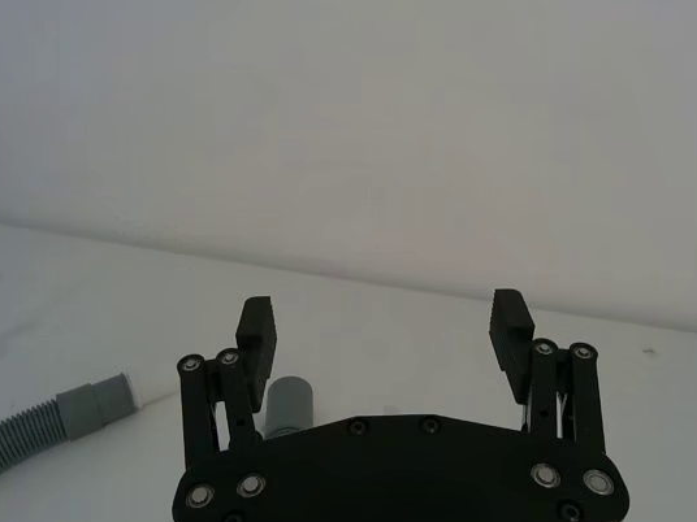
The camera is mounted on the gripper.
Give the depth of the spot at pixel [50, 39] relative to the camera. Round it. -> ~44 cm
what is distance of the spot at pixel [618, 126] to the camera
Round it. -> ~36 cm
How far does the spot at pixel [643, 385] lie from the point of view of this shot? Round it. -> ~35 cm
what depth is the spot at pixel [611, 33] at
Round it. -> ~33 cm
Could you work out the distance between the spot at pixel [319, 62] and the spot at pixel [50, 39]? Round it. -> ~25 cm
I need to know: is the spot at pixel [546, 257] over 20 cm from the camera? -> Yes
